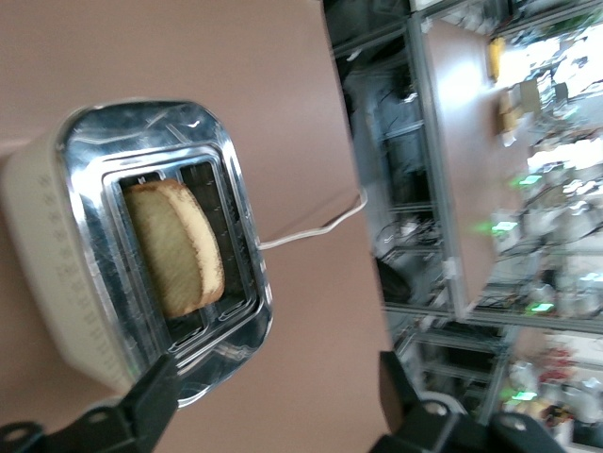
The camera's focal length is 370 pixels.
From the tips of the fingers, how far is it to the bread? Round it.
0.14 metres.
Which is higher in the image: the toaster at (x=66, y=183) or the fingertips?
The toaster at (x=66, y=183).
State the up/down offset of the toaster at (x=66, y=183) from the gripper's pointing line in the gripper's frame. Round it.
0.08 metres up.
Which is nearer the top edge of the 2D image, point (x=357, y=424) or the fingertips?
The fingertips.
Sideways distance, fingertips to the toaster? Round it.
0.14 metres to the left.
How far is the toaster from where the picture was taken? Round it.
0.24 metres.
